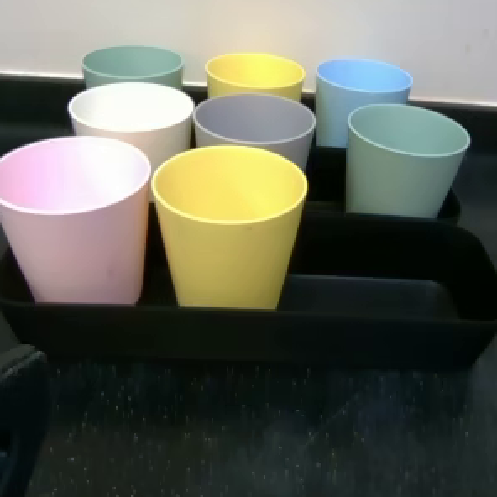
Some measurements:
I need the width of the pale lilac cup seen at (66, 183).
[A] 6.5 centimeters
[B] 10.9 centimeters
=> [A] 6.5 centimeters
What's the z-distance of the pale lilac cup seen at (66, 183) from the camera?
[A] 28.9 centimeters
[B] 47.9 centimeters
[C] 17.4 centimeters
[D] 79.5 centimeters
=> [A] 28.9 centimeters
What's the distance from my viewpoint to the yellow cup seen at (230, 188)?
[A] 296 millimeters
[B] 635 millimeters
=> [A] 296 millimeters
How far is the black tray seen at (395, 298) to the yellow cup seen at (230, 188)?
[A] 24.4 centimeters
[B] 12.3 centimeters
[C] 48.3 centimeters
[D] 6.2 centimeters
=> [B] 12.3 centimeters
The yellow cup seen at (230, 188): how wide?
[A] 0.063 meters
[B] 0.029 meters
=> [A] 0.063 meters
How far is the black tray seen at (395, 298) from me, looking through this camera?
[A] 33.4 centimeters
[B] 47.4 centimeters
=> [A] 33.4 centimeters
